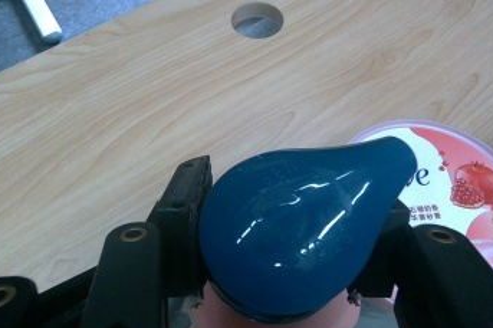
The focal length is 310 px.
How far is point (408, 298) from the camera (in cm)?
7.2
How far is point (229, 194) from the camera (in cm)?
8.0
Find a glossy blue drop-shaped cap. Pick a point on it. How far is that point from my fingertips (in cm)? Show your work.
Where the fingertips would meet: pixel (266, 193), depth ≈ 11.4 cm
Glossy blue drop-shaped cap: pixel (296, 209), depth ≈ 7.4 cm
Forward = object depth - fingertip depth = 7.4 - 11.4 = -4.0 cm
Right of the fingertips ≈ 0.4 cm
Down from the fingertips ≈ 0.1 cm
Distance = √(forward² + right² + down²) = √((-4.0)² + 0.4² + 0.1²) = 4.0 cm
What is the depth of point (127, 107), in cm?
25.9
